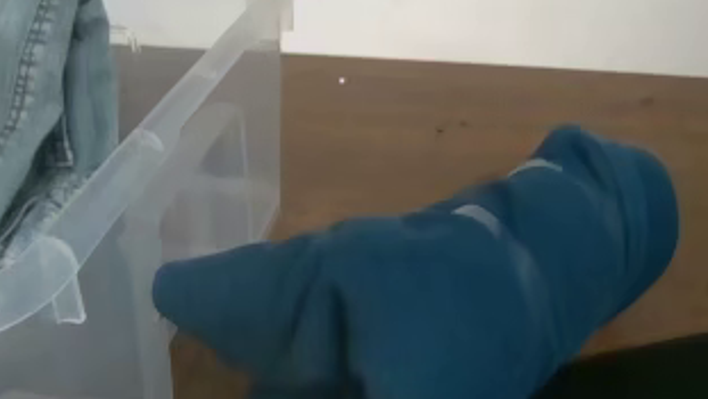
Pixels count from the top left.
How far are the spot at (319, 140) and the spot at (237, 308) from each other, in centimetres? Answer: I'd say 28.5 cm.
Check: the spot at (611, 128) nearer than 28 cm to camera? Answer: no
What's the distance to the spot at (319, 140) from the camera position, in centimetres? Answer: Roughly 51.4 cm.
